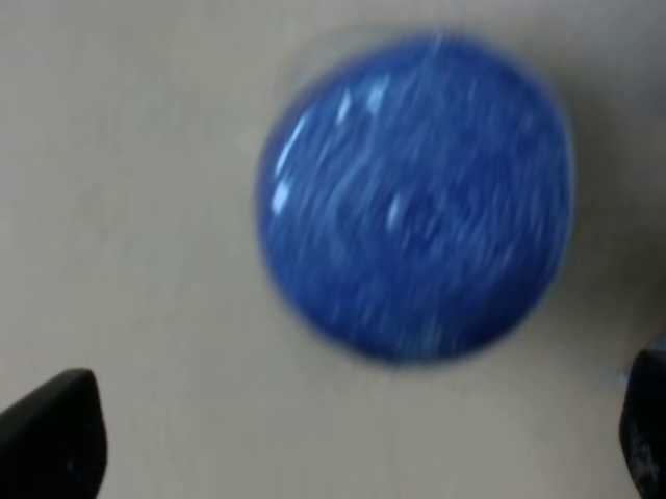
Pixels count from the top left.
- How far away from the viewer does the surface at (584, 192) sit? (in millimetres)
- I'd estimate 234 millimetres.
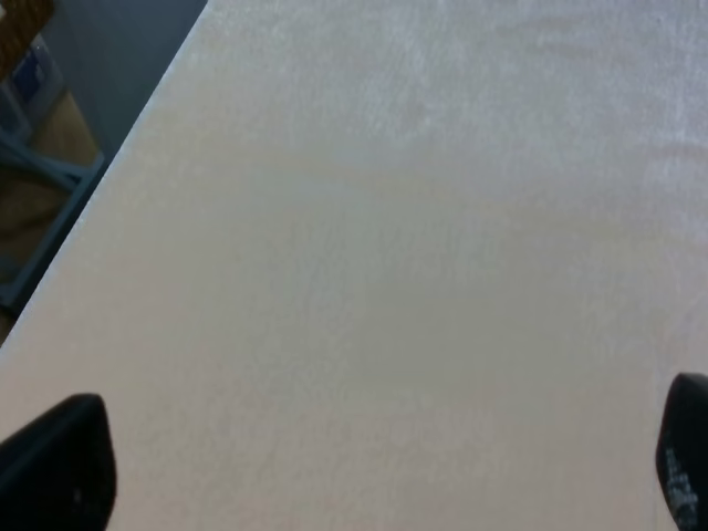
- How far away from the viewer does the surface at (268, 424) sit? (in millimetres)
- I'd estimate 336 millimetres.
